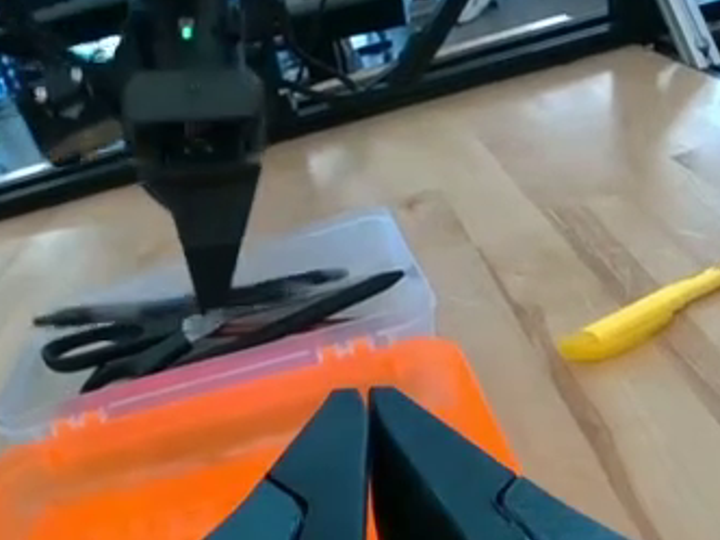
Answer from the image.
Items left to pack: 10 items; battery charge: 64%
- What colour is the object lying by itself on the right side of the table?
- It is yellow.
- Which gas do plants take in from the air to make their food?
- Carbon dioxide
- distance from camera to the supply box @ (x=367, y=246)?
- That's 41.8 centimeters.
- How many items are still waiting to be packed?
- There are 10 items left to pack.
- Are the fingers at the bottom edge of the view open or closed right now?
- Closed
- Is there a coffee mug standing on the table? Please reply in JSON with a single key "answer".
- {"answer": "no"}
